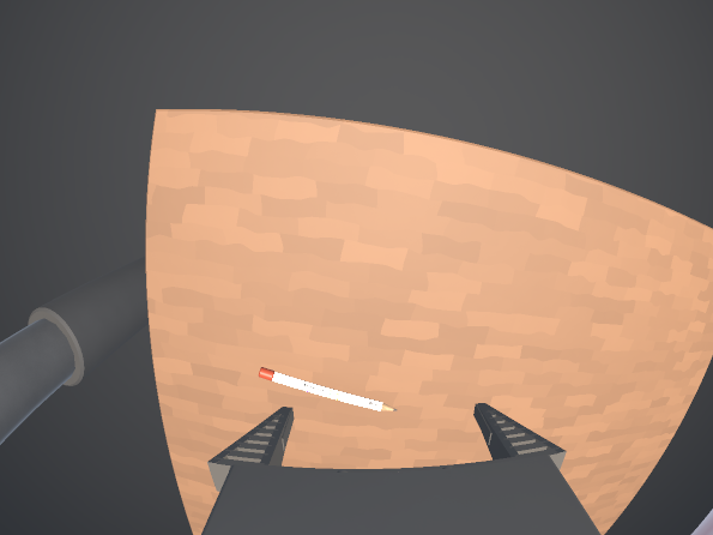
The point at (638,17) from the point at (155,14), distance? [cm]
Roughly 169.3 centimeters in a straight line.
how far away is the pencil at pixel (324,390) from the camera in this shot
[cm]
That's 28.4 centimeters.
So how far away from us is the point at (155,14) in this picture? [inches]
Estimated at 30.6 inches.
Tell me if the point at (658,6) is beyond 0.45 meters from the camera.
yes
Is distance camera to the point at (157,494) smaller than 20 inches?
no
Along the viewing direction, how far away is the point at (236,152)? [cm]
About 24.3 centimeters from the camera.
